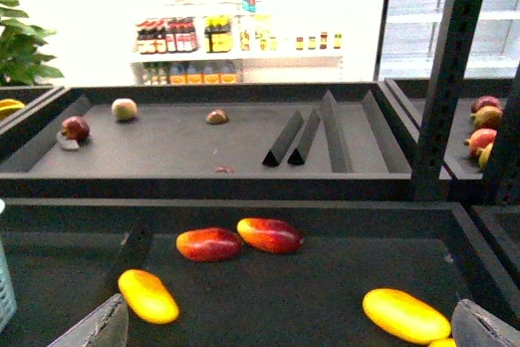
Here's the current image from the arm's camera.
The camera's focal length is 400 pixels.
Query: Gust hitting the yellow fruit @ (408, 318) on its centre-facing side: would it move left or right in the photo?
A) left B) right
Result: B
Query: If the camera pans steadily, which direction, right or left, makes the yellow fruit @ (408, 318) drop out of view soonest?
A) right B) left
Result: B
